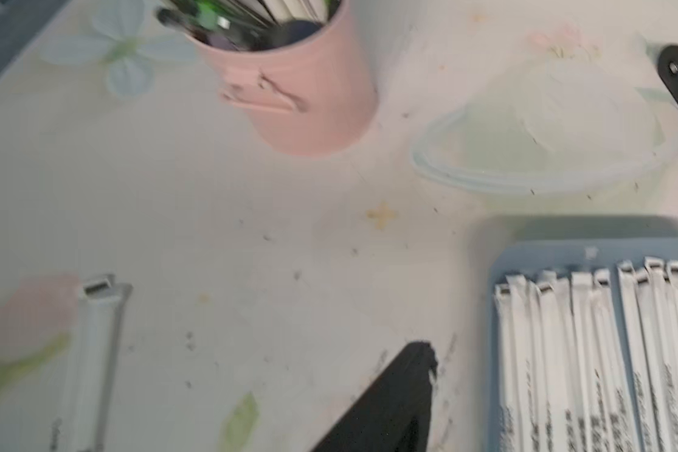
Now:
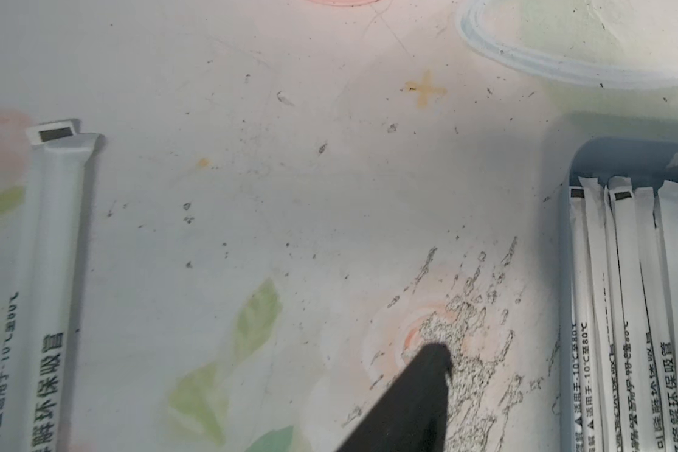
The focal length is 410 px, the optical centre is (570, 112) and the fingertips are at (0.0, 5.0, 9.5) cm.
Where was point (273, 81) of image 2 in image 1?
[260, 225]
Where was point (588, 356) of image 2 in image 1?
[513, 436]
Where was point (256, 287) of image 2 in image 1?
[240, 399]
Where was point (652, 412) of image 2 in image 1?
out of view
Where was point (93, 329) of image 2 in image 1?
[113, 444]
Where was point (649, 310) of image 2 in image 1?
[569, 390]
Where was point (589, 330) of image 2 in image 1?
[514, 413]
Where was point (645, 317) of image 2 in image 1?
[566, 396]
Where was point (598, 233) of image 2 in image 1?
[524, 325]
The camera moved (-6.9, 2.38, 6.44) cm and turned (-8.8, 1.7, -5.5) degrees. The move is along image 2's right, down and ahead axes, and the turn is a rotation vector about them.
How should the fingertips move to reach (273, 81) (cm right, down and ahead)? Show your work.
Same point in image 1: (260, 225)
Lens distortion: small, but non-square pixels can throw off triangulation
Depth ~ 22.8 cm
Right of the camera = (x - centre x) * depth / focal length = (273 - 570) * 22.8 / 410 = -16.5 cm
Down from the camera = (y - centre y) * depth / focal length = (81 - 112) * 22.8 / 410 = -1.7 cm
Offset = (right, down, depth) - fingertips = (-16.5, -1.7, 22.8) - (0.0, 5.0, 9.5) = (-16.5, -6.7, 13.3) cm
Between the fingers? no
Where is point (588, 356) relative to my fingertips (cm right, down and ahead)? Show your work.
Same point in image 1: (513, 436)
Lens distortion: small
Corrected for the turn = (513, 436) rotated by (8.8, -1.7, 5.5) degrees = (482, 339)
Disparity in x = 482 - 588 = -106 px
Pixels from centre = 482 - 570 = -88 px
Depth = (focal length * move right - pixels from centre * move ahead) / disparity = (410 * (-6.9) - (-88) * 6.44) / (-106) = (-2829 - (-566.72)) / (-106) = -2262.28 / (-106) = 21.3 cm
Right of the camera ~ 0.9 cm
Down from the camera ~ 11.8 cm
Offset = (right, down, depth) - fingertips = (0.9, 11.8, 21.3) - (0.0, 5.0, 9.5) = (0.9, 6.8, 11.8) cm
Between the fingers? no
